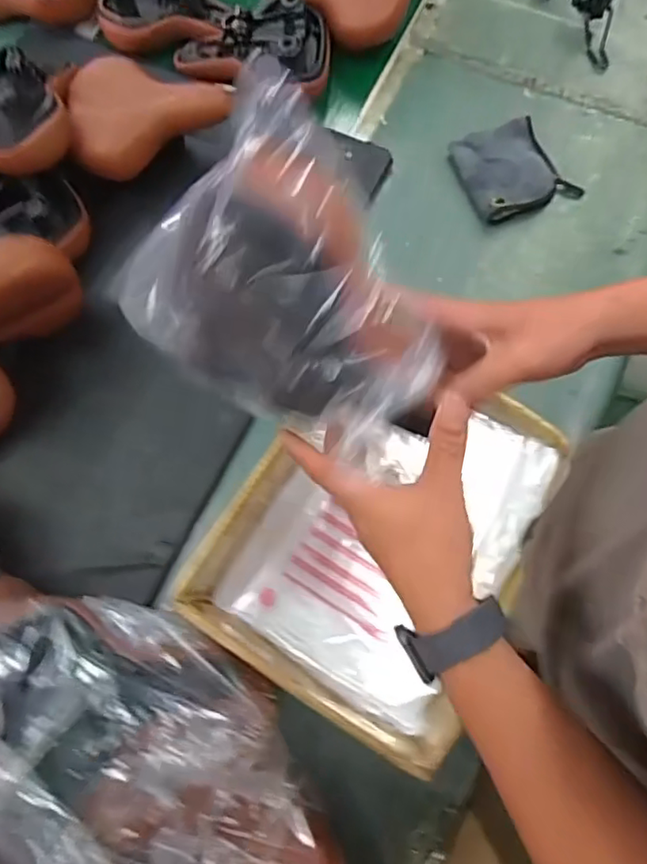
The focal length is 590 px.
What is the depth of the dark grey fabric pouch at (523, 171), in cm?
92.6
